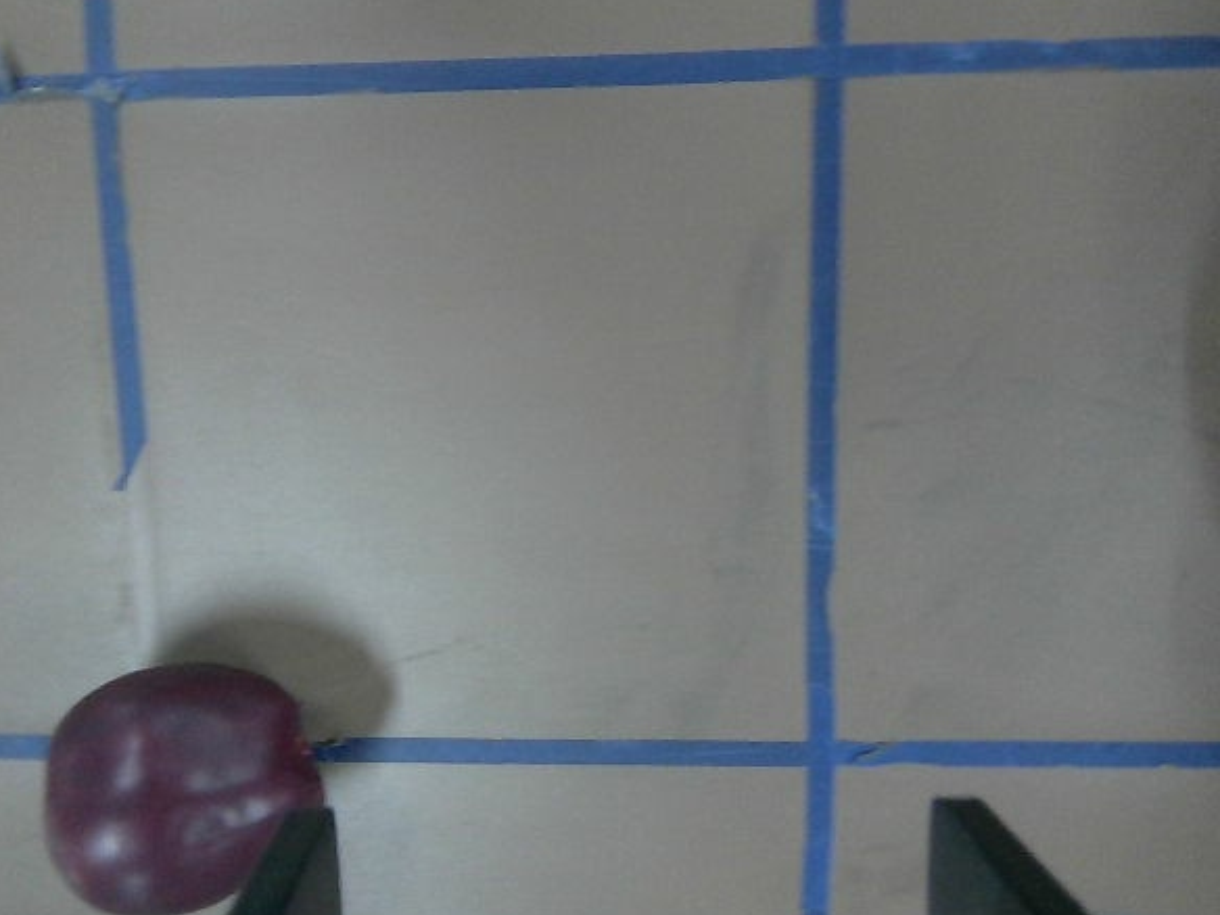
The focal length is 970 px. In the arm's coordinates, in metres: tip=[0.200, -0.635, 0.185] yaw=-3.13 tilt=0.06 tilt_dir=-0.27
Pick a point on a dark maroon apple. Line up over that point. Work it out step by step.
Dark maroon apple: pixel (178, 767)
Going straight down, the gripper lands at: (621, 587)
Offset right in the picture ≈ -0.142 m
Offset up in the picture ≈ -0.046 m
Picture right, in the arm's axes = (cos(yaw), sin(yaw)) = (cos(-3.13), sin(-3.13)) = (-1.000, -0.012)
Picture up, in the arm's axes = (-sin(yaw), cos(yaw)) = (0.012, -1.000)
Move = offset right × picture right + offset up × picture up = -0.142 × (-1.000, -0.012) + (-0.046) × (0.012, -1.000) = (0.141, 0.048) m
Goal = tip + move = (0.200, -0.635) + (0.141, 0.048) = (0.341, -0.587) m
Distance to move = √(0.141² + 0.048²) = 0.149 m
Lined up before the move (within 0.02 m)? 0.149 ≥ 0.02, so no
